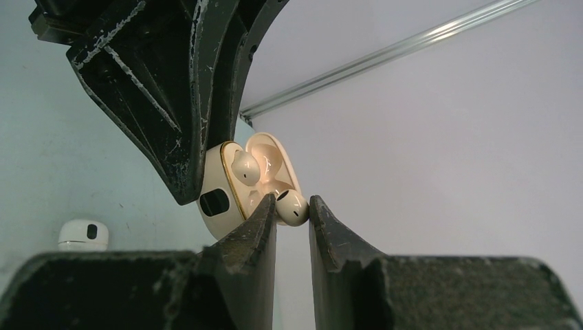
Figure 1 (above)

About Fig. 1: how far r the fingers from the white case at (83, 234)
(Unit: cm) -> 32.1
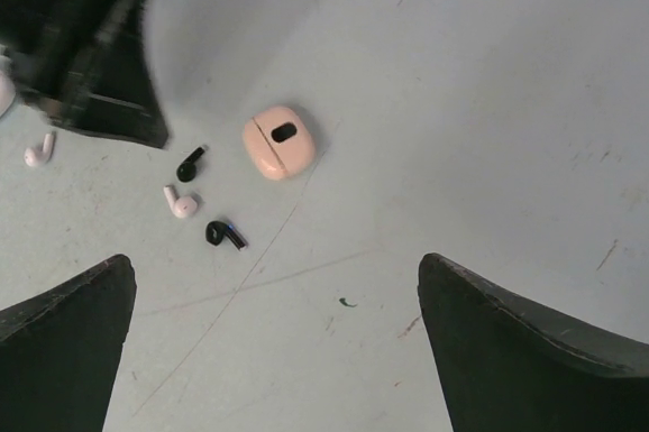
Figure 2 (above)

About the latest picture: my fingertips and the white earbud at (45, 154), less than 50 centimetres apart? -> Yep
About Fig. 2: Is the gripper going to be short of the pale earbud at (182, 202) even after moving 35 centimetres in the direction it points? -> Nope
